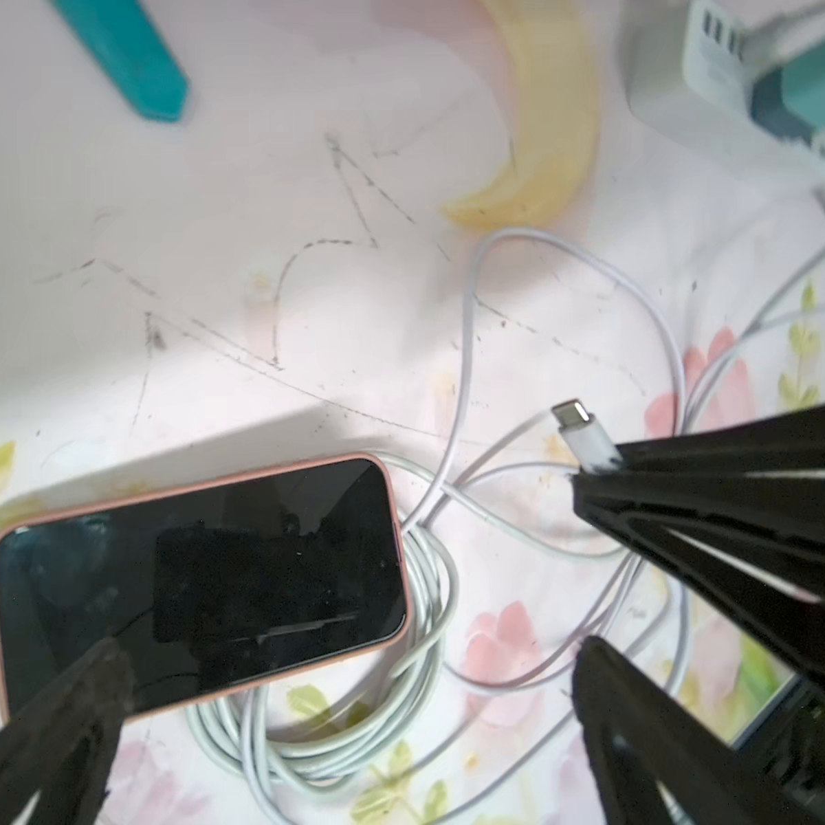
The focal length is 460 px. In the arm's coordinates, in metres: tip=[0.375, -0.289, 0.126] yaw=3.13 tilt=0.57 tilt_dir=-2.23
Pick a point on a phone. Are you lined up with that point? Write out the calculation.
Phone: at (199, 571)
Where the gripper would land: (267, 534)
Offset right in the image ≈ -0.025 m
Offset up in the image ≈ -0.011 m
Image right, in the arm's axes = (cos(yaw), sin(yaw)) = (cos(3.13), sin(3.13)) = (-1.000, 0.012)
Image up, in the arm's axes = (-sin(yaw), cos(yaw)) = (-0.012, -1.000)
Move = offset right × image right + offset up × image up = -0.025 × (-1.000, 0.012) + (-0.011) × (-0.012, -1.000) = (0.025, 0.011) m
Target = tip + move = (0.375, -0.289) + (0.025, 0.011) = (0.400, -0.278) m
Length of the move = √(0.025² + 0.011²) = 0.027 m
Lined up (within 0.02 m)? 0.027 ≥ 0.02, so no
